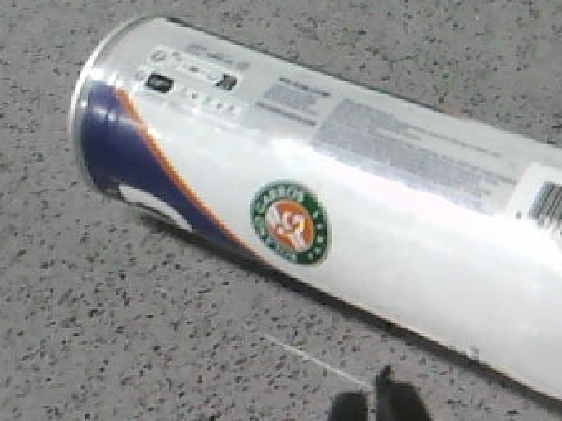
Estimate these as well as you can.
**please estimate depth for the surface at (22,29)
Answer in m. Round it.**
0.43 meters

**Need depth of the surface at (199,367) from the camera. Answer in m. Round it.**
0.30 meters

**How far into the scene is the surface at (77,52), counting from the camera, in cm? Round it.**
41 centimeters

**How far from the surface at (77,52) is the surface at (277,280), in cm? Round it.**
17 centimeters

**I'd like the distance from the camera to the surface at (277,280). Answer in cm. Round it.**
31 centimeters

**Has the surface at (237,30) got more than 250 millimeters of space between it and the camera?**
yes

